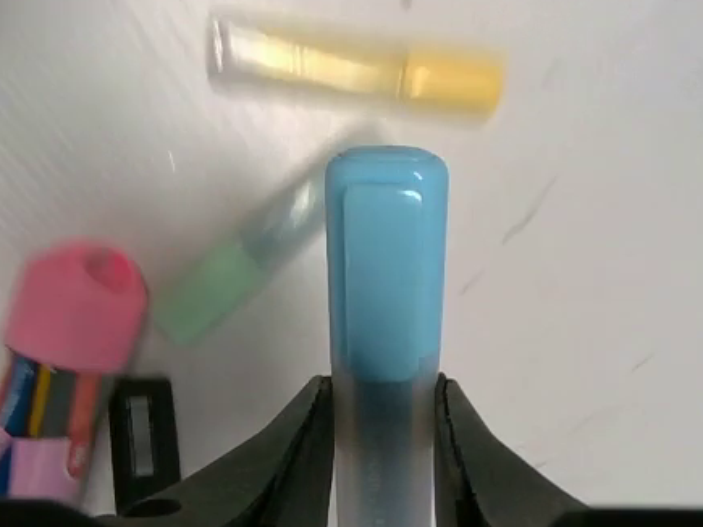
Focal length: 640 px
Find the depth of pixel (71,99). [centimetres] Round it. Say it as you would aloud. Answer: Twenty-six centimetres
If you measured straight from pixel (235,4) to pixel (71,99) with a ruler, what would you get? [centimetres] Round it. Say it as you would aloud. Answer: Seven centimetres
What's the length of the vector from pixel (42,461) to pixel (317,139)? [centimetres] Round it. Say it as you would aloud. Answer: Sixteen centimetres
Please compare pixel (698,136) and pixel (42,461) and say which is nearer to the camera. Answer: Pixel (42,461)
